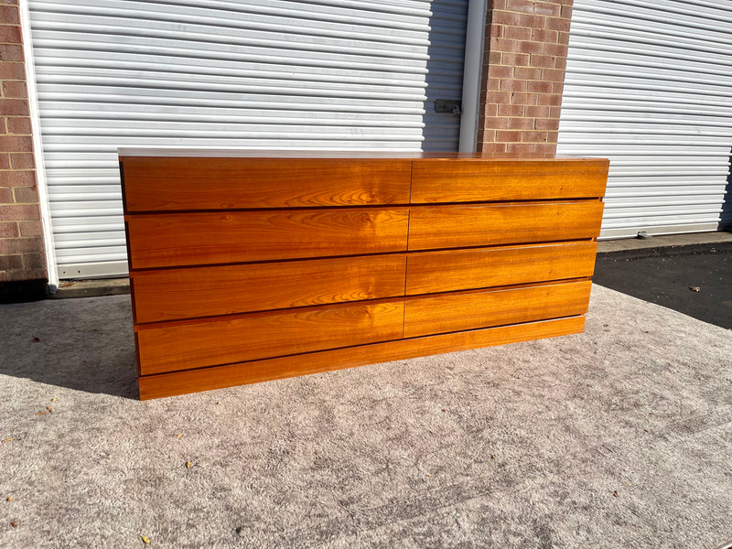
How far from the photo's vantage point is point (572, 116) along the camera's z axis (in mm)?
6379

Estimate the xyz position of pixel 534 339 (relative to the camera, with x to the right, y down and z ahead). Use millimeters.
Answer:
(1202, 459, 3871)

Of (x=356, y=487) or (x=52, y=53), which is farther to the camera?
(x=52, y=53)

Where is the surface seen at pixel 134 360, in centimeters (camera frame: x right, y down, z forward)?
(-143, 53, 336)

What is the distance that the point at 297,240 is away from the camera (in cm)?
297

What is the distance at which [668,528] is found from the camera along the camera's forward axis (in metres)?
2.04

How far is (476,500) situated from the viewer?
2.17 m

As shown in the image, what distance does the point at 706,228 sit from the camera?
806cm

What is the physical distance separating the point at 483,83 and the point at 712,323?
295 centimetres

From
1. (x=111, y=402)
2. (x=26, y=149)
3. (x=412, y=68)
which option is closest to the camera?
(x=111, y=402)

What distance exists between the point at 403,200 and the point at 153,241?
54.7 inches

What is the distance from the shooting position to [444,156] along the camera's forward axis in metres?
3.58

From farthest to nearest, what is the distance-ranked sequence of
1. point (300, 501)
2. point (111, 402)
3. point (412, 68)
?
1. point (412, 68)
2. point (111, 402)
3. point (300, 501)

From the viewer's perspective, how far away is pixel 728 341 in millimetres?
3918

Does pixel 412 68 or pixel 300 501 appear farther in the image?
pixel 412 68

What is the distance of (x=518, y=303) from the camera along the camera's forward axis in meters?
3.70

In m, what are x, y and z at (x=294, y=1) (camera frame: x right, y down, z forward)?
(-0.62, -2.37, 4.72)

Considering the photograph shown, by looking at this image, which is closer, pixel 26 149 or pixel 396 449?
pixel 396 449

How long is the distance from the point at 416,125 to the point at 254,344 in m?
3.30

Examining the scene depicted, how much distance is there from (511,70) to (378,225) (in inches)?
123

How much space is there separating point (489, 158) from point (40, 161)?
137 inches

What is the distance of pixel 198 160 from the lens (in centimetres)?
265

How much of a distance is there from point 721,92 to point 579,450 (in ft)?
23.4
